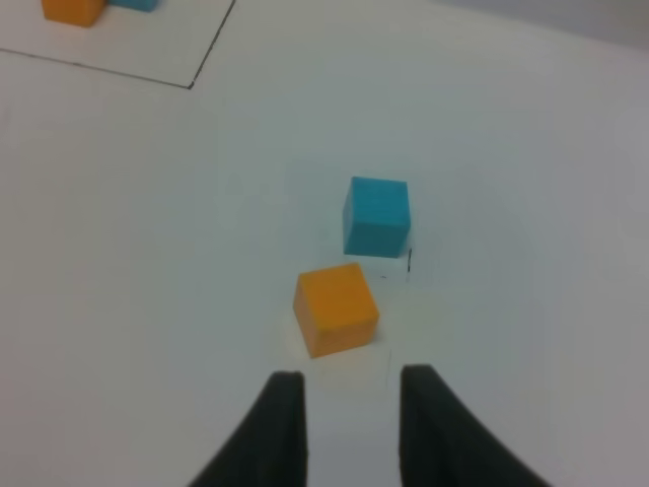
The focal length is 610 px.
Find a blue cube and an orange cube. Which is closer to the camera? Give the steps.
Blue cube: pixel (375, 215), depth ≈ 41.5 cm
Orange cube: pixel (335, 309), depth ≈ 36.7 cm
Comparison: 36.7 < 41.5
Closer: orange cube
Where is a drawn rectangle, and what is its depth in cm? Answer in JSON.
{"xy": [191, 85], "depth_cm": 54.0}
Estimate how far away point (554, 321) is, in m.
0.43
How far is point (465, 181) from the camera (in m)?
0.51
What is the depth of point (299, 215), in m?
0.46
